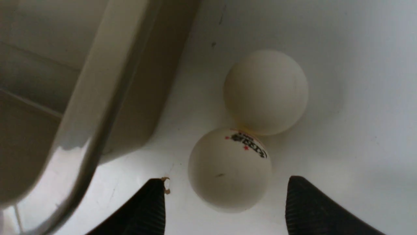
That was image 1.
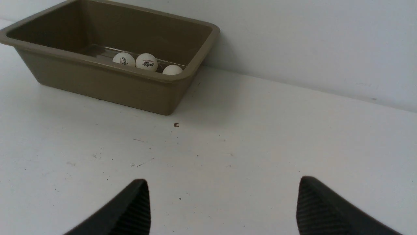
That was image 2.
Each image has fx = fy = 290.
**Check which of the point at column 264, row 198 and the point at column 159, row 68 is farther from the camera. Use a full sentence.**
Between the point at column 264, row 198 and the point at column 159, row 68, the greater distance from the camera belongs to the point at column 159, row 68.

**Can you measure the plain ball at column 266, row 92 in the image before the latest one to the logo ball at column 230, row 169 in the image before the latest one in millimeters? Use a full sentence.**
Measured point to point, the plain ball at column 266, row 92 in the image before the latest one and the logo ball at column 230, row 169 in the image before the latest one are 38 millimeters apart.

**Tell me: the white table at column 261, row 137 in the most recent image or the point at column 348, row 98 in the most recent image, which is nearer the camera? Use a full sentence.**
Weighing the white table at column 261, row 137 in the most recent image against the point at column 348, row 98 in the most recent image for camera distance, the nearer is the white table at column 261, row 137 in the most recent image.

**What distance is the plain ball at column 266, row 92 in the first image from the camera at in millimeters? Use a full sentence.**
The range from the camera to the plain ball at column 266, row 92 in the first image is 131 millimeters.

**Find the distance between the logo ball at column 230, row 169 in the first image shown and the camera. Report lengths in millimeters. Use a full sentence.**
The distance between the camera and the logo ball at column 230, row 169 in the first image shown comes out to 125 millimeters.

